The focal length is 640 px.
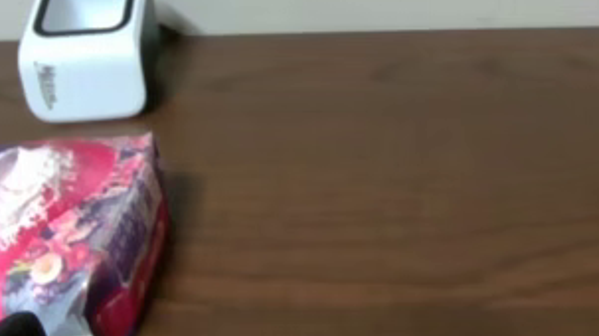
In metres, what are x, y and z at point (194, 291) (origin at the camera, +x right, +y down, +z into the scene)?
(-0.053, 0.063, 0.341)

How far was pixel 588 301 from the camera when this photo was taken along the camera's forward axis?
0.305 meters

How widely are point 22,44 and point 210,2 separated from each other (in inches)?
7.16

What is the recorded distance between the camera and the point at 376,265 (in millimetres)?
342

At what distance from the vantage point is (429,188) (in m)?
0.392

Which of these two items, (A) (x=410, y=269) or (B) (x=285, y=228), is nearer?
(A) (x=410, y=269)

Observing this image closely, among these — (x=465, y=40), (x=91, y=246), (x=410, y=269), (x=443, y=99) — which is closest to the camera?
(x=91, y=246)

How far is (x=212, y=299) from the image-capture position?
0.335 m

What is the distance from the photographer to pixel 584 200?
0.369m

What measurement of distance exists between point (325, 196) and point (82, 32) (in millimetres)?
226

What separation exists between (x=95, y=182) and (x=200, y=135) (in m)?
0.146

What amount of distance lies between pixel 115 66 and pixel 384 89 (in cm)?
20.1

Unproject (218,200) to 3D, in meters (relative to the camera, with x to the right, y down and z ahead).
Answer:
(-0.048, 0.020, 0.404)

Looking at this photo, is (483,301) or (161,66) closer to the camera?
(483,301)

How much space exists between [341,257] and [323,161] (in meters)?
0.094

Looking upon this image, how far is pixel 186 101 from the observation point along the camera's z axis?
0.513 m

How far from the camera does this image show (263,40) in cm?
59.7

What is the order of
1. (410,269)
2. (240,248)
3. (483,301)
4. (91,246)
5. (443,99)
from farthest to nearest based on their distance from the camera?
(443,99) → (240,248) → (410,269) → (483,301) → (91,246)

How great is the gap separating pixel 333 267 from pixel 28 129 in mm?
280

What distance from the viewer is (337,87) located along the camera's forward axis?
0.511 metres

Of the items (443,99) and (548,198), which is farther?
(443,99)

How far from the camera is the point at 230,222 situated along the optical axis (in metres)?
0.384

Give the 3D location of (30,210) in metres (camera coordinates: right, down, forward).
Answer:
(-0.122, 0.019, 0.307)
